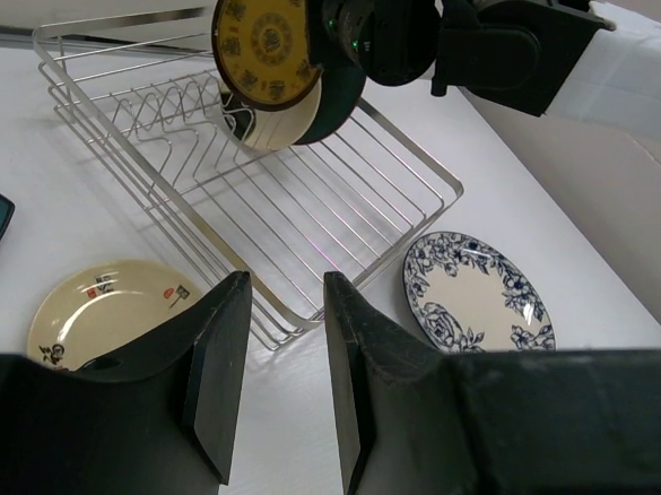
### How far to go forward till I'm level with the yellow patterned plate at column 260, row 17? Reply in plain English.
The approach-axis offset between the TCP and the yellow patterned plate at column 260, row 17 is 40.0 cm.

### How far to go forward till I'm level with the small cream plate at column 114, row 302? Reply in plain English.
The approach-axis offset between the TCP and the small cream plate at column 114, row 302 is 11.8 cm.

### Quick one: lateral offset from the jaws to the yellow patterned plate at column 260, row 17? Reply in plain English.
The lateral shift required before the jaws line up with the yellow patterned plate at column 260, row 17 is 3.8 cm left.

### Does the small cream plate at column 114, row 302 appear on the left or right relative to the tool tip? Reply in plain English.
The side of the gripper that the small cream plate at column 114, row 302 is on is the left.

